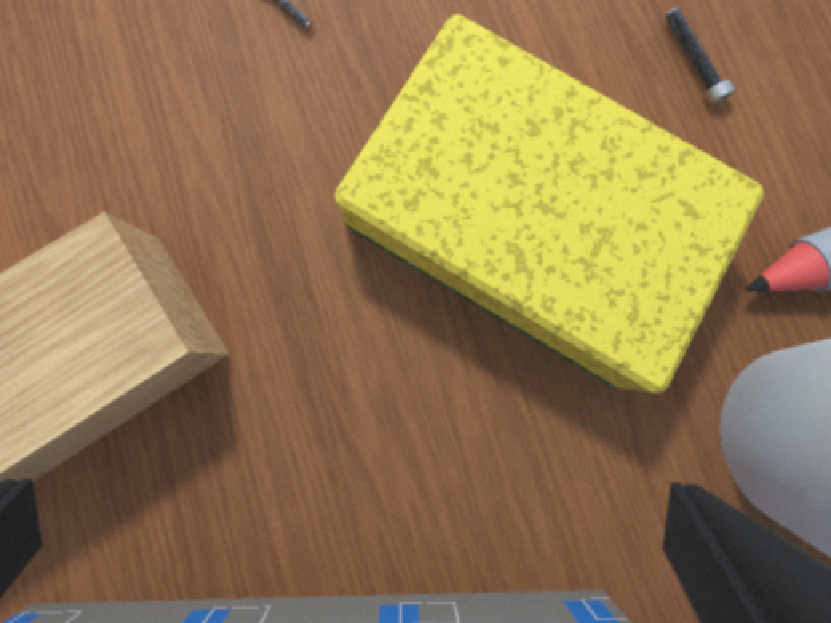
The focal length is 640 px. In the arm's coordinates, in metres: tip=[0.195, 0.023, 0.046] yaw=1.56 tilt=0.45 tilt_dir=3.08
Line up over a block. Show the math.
Block: pixel (80, 345)
Going straight down, the gripper lands at: (376, 436)
Offset right in the picture ≈ -0.076 m
Offset up in the picture ≈ 0.026 m
Picture right, in the arm's axes = (cos(yaw), sin(yaw)) = (cos(1.56), sin(1.56)) = (0.011, 1.000)
Picture up, in the arm's axes = (-sin(yaw), cos(yaw)) = (-1.000, 0.011)
Move = offset right · picture right + offset up · picture up = -0.076 · (0.011, 1.000) + 0.026 · (-1.000, 0.011) = (-0.027, -0.076) m
New position = tip + move = (0.195, 0.023) + (-0.027, -0.076) = (0.168, -0.053) m
Length of the move = √((-0.027)² + (-0.076)²) = 0.081 m
Lined up before moving (within 0.02 m)? 0.081 ≥ 0.02, so no
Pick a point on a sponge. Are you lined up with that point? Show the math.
Sponge: pixel (550, 206)
Going straight down, the gripper lands at: (376, 436)
Offset right in the picture ≈ 0.050 m
Offset up in the picture ≈ 0.068 m
Picture right, in the arm's axes = (cos(yaw), sin(yaw)) = (cos(1.56), sin(1.56)) = (0.011, 1.000)
Picture up, in the arm's axes = (-sin(yaw), cos(yaw)) = (-1.000, 0.011)
Move = offset right · picture right + offset up · picture up = 0.050 · (0.011, 1.000) + 0.068 · (-1.000, 0.011) = (-0.067, 0.051) m
New position = tip + move = (0.195, 0.023) + (-0.067, 0.051) = (0.128, 0.074) m
Length of the move = √((-0.067)² + 0.051²) = 0.084 m
Lined up (within 0.02 m)? 0.084 ≥ 0.02, so no
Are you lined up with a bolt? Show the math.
Bolt: pixel (282, 0)
Going straight down, the gripper lands at: (376, 436)
Offset right in the picture ≈ -0.037 m
Offset up in the picture ≈ 0.150 m
Picture right, in the arm's axes = (cos(yaw), sin(yaw)) = (cos(1.56), sin(1.56)) = (0.011, 1.000)
Picture up, in the arm's axes = (-sin(yaw), cos(yaw)) = (-1.000, 0.011)
Move = offset right · picture right + offset up · picture up = -0.037 · (0.011, 1.000) + 0.150 · (-1.000, 0.011) = (-0.150, -0.035) m
New position = tip + move = (0.195, 0.023) + (-0.150, -0.035) = (0.045, -0.012) m
Length of the move = √((-0.150)² + (-0.035)²) = 0.154 m
Lined up (within 0.02 m)? 0.154 ≥ 0.02, so no
